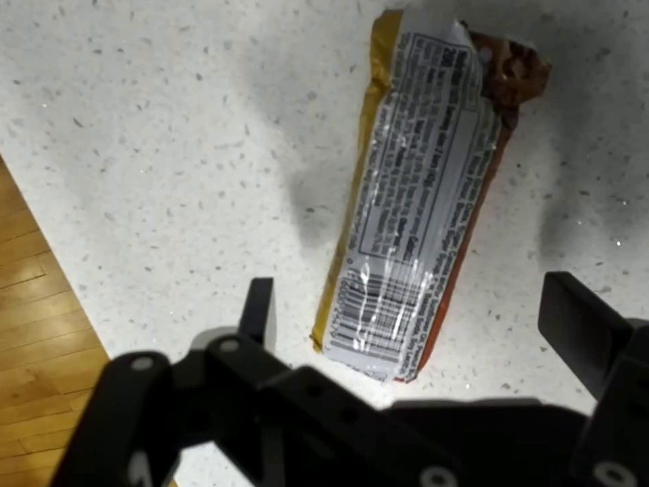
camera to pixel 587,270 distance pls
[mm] 178 mm
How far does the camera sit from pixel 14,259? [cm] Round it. 132 cm
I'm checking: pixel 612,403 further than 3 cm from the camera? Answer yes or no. yes
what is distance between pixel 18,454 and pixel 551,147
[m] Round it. 1.94 m
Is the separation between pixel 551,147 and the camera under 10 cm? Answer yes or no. no
